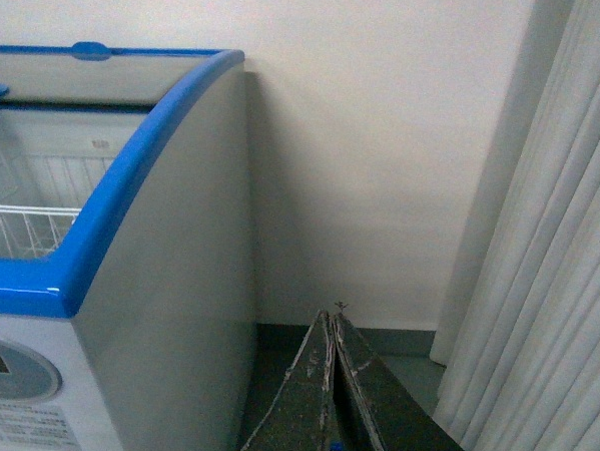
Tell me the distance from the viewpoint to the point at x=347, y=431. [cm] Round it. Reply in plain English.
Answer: From where the picture was taken, the point at x=347, y=431 is about 8 cm away.
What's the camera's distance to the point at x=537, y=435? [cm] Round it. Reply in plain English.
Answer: The estimated depth of the point at x=537, y=435 from the camera is 62 cm.
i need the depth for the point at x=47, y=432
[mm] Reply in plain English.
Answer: The point at x=47, y=432 lies at roughly 347 mm from the camera.
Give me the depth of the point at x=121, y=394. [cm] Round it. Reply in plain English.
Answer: Relative to the camera, the point at x=121, y=394 sits at a depth of 34 cm.
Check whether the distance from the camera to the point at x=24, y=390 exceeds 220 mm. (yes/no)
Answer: Yes
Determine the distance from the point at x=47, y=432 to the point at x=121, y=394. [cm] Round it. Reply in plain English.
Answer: A string stretched from the point at x=47, y=432 to the point at x=121, y=394 would measure 8 cm.
